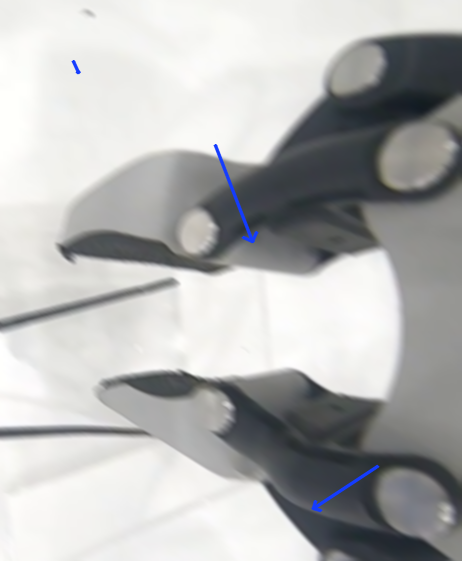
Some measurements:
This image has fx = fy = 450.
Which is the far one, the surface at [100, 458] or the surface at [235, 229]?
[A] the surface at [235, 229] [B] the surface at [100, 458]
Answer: [B] the surface at [100, 458]
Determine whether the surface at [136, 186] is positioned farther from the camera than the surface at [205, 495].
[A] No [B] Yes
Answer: [A] No
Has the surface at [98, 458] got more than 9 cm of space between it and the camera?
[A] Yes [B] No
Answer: [A] Yes
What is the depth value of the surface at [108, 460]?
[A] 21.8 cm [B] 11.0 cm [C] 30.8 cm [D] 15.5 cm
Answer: [D] 15.5 cm
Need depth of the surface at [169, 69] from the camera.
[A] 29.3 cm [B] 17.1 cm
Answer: [B] 17.1 cm
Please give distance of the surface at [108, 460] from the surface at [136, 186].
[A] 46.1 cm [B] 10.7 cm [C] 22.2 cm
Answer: [B] 10.7 cm
